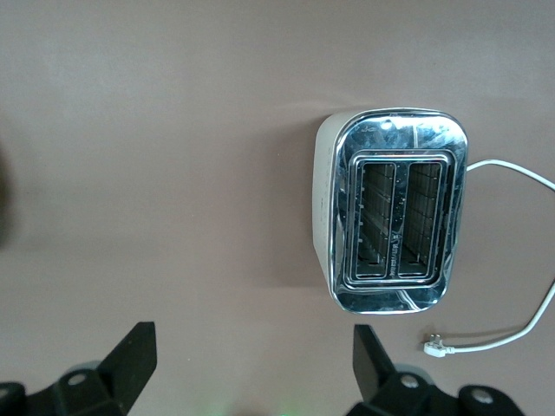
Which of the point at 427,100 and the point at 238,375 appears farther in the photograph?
the point at 238,375

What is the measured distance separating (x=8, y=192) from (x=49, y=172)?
0.257 ft

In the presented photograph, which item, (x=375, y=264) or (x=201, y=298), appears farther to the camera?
(x=201, y=298)

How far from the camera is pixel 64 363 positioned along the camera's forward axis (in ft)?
2.028

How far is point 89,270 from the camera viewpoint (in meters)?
0.572

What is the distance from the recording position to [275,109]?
514 mm

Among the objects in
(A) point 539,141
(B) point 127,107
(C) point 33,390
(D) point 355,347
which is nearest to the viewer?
(D) point 355,347

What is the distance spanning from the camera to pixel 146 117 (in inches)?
20.04

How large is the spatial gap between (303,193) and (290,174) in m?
0.038

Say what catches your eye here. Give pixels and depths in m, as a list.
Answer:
- toaster (390, 208): 0.382 m

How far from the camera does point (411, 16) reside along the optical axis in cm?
48.8

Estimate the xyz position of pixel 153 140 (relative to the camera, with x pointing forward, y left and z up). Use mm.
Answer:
(519, 195, 107)

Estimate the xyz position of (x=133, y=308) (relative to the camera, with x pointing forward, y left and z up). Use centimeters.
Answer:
(59.5, 26.2, -17.8)

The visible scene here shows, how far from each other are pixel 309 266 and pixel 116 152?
365mm

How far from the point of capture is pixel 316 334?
2.056 feet

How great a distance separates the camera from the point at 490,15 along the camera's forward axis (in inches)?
19.38

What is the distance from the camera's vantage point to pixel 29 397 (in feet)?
0.335

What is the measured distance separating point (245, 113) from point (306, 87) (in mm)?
100
